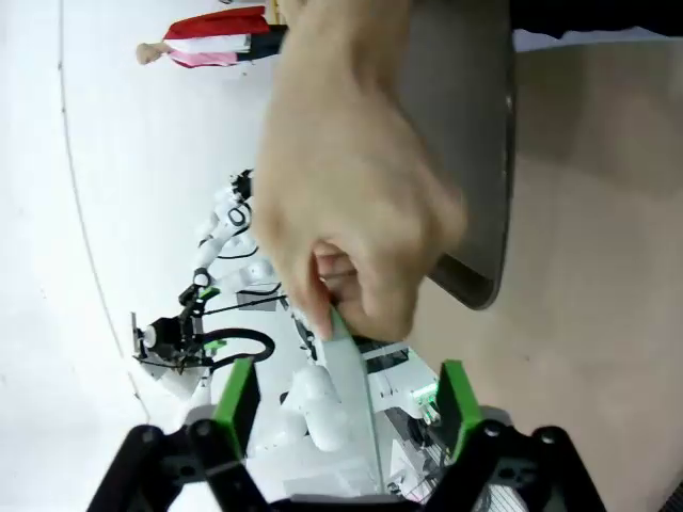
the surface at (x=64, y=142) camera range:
2601 millimetres
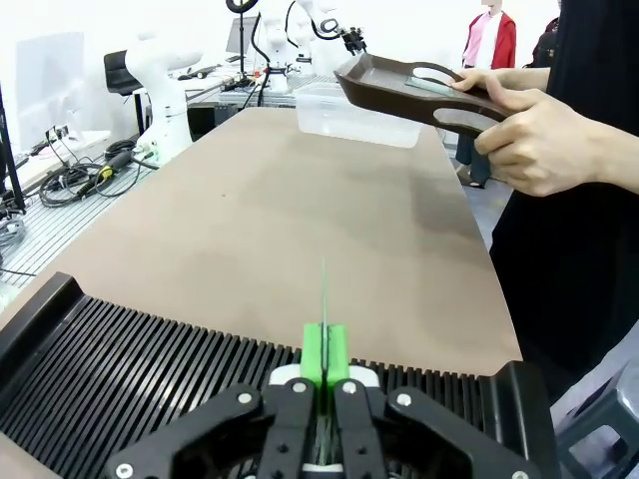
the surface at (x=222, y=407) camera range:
95 millimetres
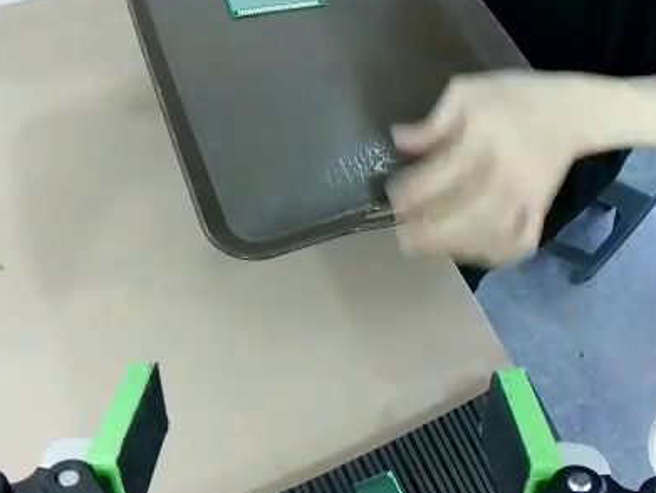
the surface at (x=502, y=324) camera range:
1544 millimetres
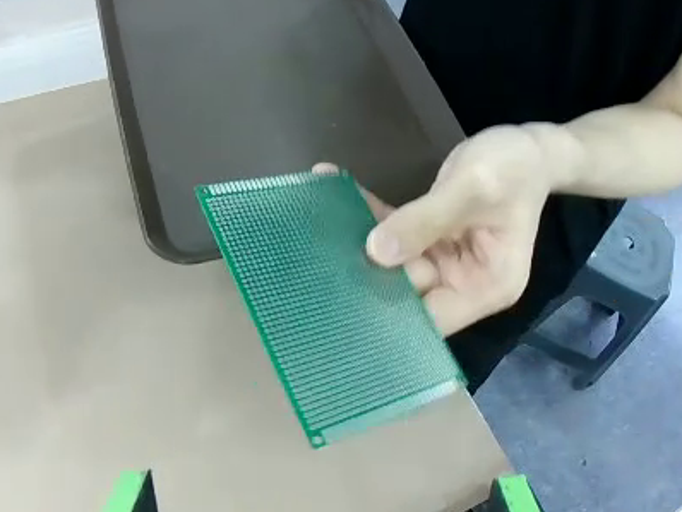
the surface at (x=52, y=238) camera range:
595 millimetres
